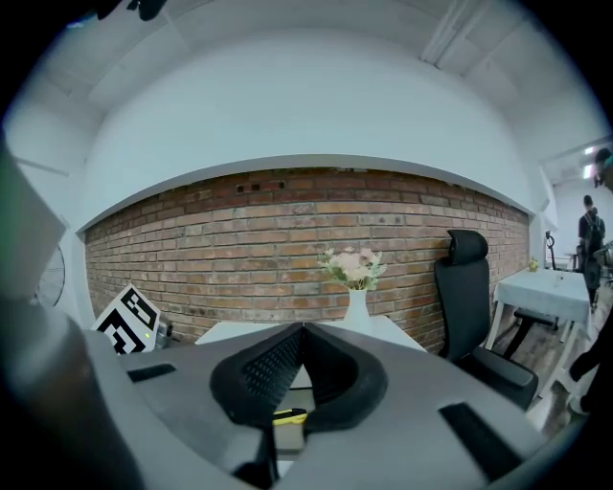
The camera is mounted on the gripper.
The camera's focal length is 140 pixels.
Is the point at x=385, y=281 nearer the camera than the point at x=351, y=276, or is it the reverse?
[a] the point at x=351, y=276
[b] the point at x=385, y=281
a

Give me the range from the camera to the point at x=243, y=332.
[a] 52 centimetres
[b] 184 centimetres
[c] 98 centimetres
a

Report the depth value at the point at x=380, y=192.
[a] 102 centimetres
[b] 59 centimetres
b

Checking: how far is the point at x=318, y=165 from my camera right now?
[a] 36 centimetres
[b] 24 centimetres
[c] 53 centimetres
c

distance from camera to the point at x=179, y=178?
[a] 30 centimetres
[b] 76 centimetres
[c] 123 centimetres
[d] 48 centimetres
d

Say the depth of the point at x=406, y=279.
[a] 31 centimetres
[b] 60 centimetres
b

